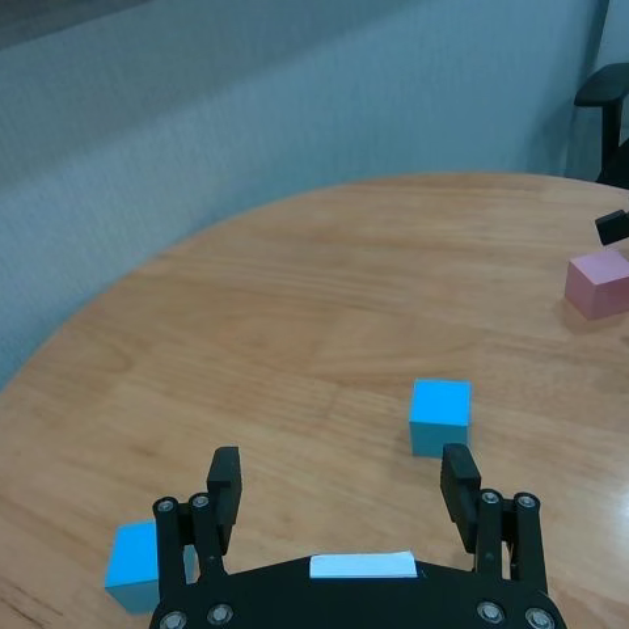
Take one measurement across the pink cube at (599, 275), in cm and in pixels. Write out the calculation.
True size ≈ 4.2 cm
Edges: (594, 253), (609, 315)
Size in the image = sqrt((609 - 594)^2 + (315 - 253)^2) = 64 px
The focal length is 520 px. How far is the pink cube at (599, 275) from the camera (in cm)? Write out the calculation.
Depth = focal length * true size / size in the image = 520 * 4.2 / 64 = 34.1 cm
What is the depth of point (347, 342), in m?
0.368
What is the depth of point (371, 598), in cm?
9.9
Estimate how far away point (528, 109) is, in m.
1.055
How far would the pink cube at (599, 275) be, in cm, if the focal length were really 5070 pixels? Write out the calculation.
Depth = focal length * true size / size in the image = 5070 * 4.2 / 64 = 332.7 cm
